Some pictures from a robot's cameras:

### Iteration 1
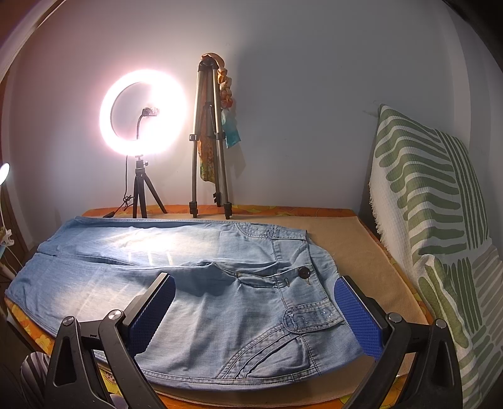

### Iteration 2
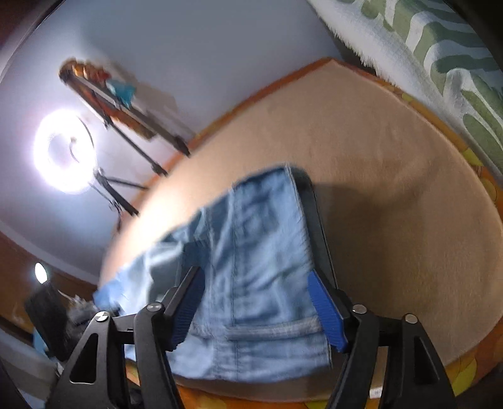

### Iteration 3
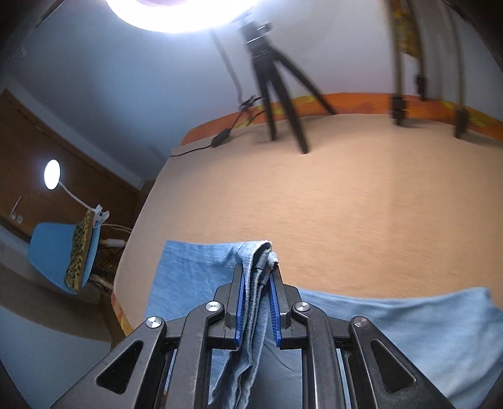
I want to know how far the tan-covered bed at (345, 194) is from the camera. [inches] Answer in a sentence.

It's roughly 8.7 inches from the lens.

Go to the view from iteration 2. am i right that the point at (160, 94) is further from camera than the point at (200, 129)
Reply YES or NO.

NO

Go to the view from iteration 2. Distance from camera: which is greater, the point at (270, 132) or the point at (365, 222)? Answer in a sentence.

That's the point at (270, 132).

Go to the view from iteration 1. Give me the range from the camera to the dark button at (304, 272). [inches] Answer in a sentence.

The dark button at (304, 272) sits about 13.9 inches away.

